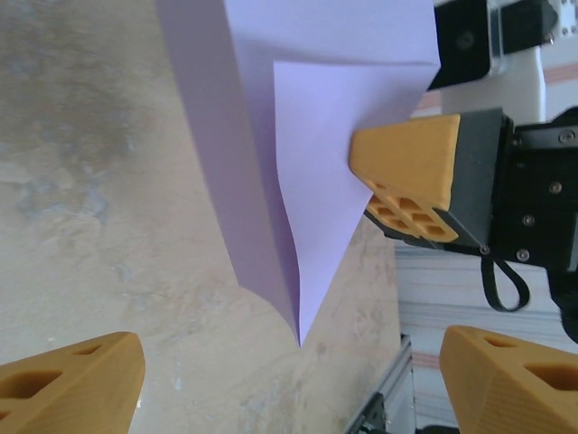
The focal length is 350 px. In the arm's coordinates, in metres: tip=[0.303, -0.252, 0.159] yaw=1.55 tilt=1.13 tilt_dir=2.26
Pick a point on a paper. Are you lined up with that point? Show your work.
Paper: at (280, 77)
Where the gripper would land if lowered vertically: (35, 311)
Offset right in the picture ~ -0.006 m (measured parallel to the ground, though from here the point appears right of the landing spot)
Offset up in the picture ~ 0.074 m
Picture right, in the arm's axes = (cos(yaw), sin(yaw)) = (cos(1.55), sin(1.55)) = (0.021, 1.000)
Picture up, in the arm's axes = (-sin(yaw), cos(yaw)) = (-1.000, 0.021)
Move = offset right * picture right + offset up * picture up = -0.006 * (0.021, 1.000) + 0.074 * (-1.000, 0.021) = (-0.074, -0.004) m
New position = tip + move = (0.303, -0.252) + (-0.074, -0.004) = (0.229, -0.256) m
Length of the move = sqrt((-0.074)**2 + (-0.004)**2) = 0.074 m
Lined up (within 0.02 m)? 0.074 >= 0.02, so no
